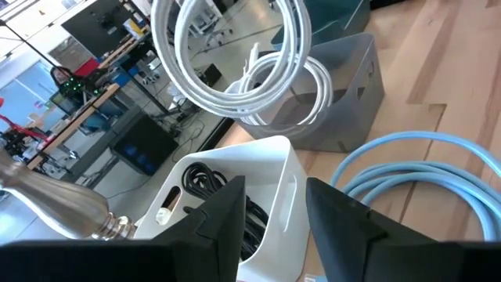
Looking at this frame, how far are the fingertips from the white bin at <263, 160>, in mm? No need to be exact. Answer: 203
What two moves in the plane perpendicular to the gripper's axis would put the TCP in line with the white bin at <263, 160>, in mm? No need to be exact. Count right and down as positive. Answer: (2, 71)
